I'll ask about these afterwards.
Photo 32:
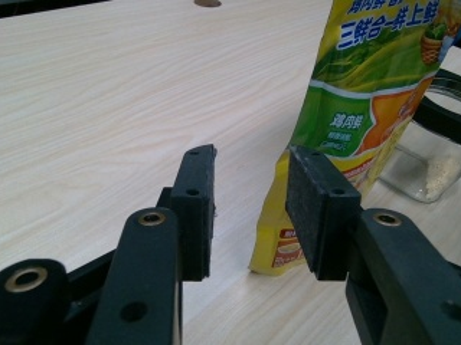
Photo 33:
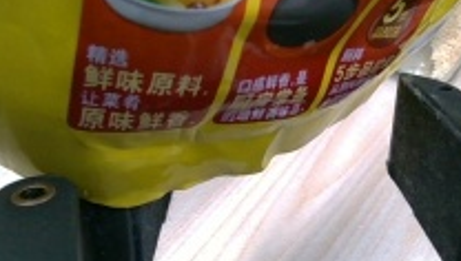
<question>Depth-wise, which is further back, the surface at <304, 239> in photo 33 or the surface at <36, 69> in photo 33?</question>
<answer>surface at <304, 239> in photo 33</answer>
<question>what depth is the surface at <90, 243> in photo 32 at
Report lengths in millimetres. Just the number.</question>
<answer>211</answer>
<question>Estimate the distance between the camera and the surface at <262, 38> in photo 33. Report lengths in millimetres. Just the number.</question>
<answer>65</answer>
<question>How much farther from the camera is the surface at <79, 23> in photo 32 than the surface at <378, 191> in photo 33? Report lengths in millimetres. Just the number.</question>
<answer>266</answer>
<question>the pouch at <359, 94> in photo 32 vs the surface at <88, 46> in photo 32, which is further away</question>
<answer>surface at <88, 46> in photo 32</answer>
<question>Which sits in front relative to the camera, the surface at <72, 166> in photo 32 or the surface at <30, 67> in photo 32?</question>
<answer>surface at <72, 166> in photo 32</answer>
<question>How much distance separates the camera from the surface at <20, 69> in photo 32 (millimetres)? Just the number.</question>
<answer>350</answer>
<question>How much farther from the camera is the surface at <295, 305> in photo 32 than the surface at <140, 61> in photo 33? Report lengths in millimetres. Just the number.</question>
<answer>134</answer>
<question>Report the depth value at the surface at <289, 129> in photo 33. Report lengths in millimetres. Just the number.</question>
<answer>88</answer>
